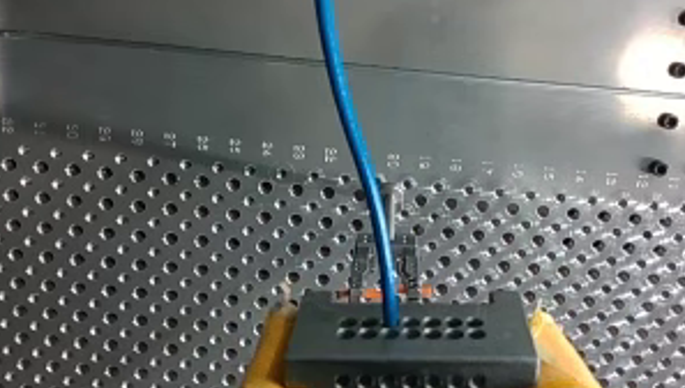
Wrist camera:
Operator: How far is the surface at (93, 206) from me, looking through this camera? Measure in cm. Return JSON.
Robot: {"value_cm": 46.1}
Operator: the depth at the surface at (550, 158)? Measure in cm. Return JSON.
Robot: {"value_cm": 43.2}
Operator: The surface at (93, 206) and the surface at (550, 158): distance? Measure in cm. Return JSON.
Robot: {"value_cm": 29.3}
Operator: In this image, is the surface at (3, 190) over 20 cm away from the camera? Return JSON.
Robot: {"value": true}
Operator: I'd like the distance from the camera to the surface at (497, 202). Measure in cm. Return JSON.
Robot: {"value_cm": 44.2}
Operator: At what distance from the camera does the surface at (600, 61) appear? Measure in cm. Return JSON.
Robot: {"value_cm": 41.5}
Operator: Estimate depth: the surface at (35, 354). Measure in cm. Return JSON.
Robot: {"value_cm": 49.2}
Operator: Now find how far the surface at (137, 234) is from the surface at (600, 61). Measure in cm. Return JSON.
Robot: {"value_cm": 31.3}
